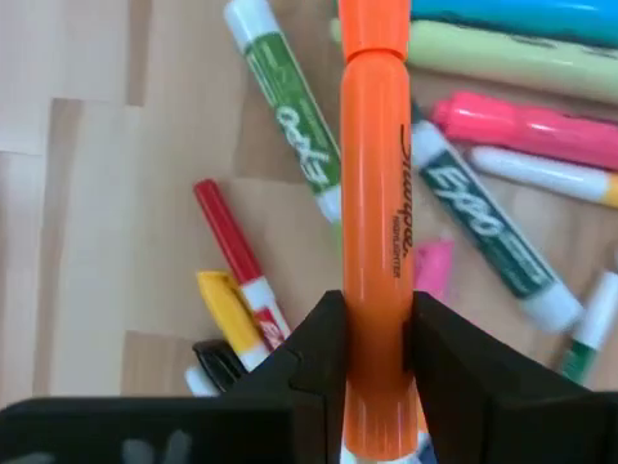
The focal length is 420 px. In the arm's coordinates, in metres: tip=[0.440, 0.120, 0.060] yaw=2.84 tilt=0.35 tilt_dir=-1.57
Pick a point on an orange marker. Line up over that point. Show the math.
Orange marker: pixel (374, 193)
Going straight down, the gripper lands at: (377, 305)
Offset right in the picture ≈ -0.001 m
Offset up in the picture ≈ 0.028 m
Picture right, in the arm's axes = (cos(yaw), sin(yaw)) = (cos(2.84), sin(2.84)) = (-0.955, 0.297)
Picture up, in the arm's axes = (-sin(yaw), cos(yaw)) = (-0.297, -0.955)
Move = offset right × picture right + offset up × picture up = -0.001 × (-0.955, 0.297) + 0.028 × (-0.297, -0.955) = (-0.007, -0.027) m
Goal = tip + move = (0.440, 0.120) + (-0.007, -0.027) = (0.433, 0.093) m
Distance to move = √((-0.007)² + (-0.027)²) = 0.028 m
Lined up before moving (within 0.02 m)? 0.028 ≥ 0.02, so no
